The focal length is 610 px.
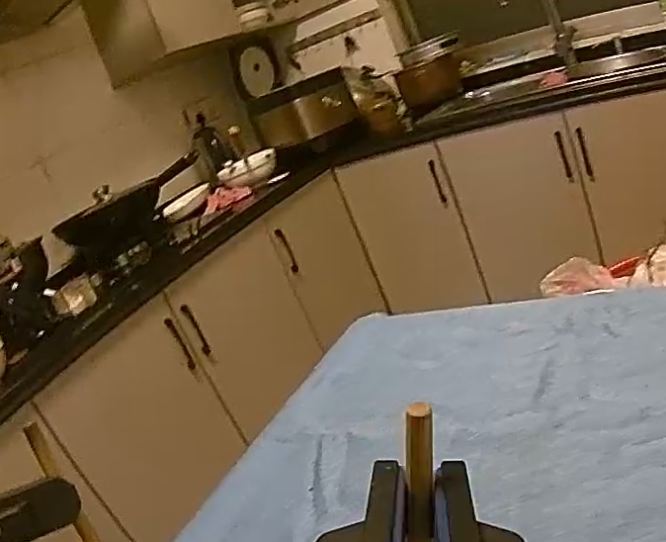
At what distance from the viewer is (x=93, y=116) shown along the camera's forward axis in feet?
5.728

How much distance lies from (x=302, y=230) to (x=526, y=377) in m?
1.197

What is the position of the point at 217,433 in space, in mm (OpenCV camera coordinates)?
(-265, 361, 1323)

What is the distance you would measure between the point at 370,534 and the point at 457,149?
156.5cm

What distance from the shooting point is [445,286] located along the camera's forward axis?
181.3 cm

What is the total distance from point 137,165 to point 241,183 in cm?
41.7

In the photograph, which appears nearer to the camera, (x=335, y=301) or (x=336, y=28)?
(x=335, y=301)

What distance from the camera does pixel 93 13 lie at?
171.2cm

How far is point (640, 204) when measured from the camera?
1.385 m

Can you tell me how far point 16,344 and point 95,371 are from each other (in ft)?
0.596

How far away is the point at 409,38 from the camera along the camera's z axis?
2.122m

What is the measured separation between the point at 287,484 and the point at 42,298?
0.843 metres

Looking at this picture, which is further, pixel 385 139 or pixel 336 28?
pixel 336 28

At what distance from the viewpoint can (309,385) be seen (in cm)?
65.8

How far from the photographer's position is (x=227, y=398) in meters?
1.366

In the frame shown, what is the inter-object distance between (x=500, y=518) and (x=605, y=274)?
68.4cm

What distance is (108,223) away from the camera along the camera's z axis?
142.7 centimetres

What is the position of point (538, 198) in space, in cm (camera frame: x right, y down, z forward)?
(53.3, -19.6, 152.7)

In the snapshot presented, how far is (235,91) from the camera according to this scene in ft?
7.213

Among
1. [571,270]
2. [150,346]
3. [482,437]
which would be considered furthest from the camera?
[150,346]

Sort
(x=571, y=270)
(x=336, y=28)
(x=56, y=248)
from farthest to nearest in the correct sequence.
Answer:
1. (x=336, y=28)
2. (x=56, y=248)
3. (x=571, y=270)

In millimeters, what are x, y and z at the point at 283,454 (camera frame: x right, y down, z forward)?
(-49, 171, 555)

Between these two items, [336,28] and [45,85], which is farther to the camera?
[336,28]
